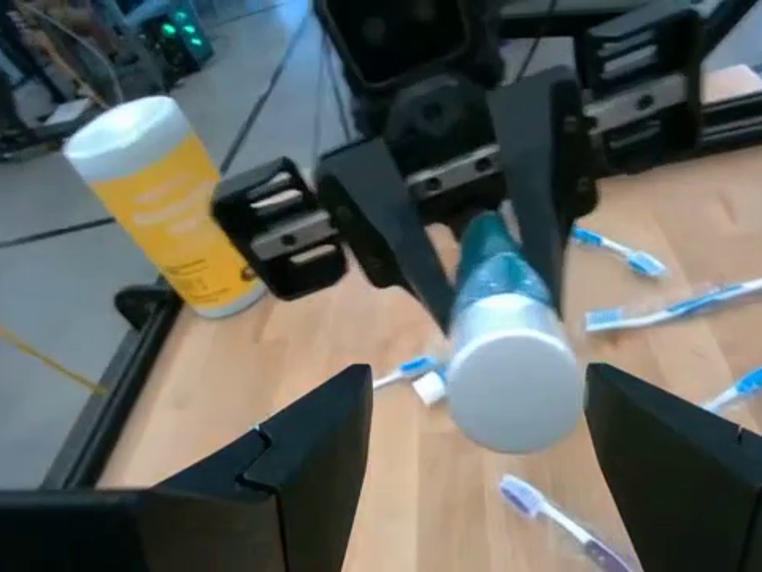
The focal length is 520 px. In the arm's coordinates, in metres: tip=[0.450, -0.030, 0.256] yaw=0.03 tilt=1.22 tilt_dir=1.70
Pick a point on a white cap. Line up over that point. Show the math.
White cap: at (511, 374)
Spot straight below the gripper: (475, 380)
Gap right in the image ≈ 0.008 m
Gap up in the image ≈ -0.017 m
Image right, in the arm's axes = (cos(yaw), sin(yaw)) = (cos(0.03), sin(0.03)) = (1.000, 0.030)
Image up, in the arm's axes = (-sin(yaw), cos(yaw)) = (-0.030, 1.000)
Move = gap right × image right + gap up × image up = 0.008 × (1.000, 0.030) + (-0.017) × (-0.030, 1.000) = (0.009, -0.017) m
Target = tip + move = (0.450, -0.030) + (0.009, -0.017) = (0.459, -0.047) m
Distance to move = √(0.009² + (-0.017)²) = 0.019 m
Lined up before moving (within 0.02 m)? 0.019 < 0.02, so yes
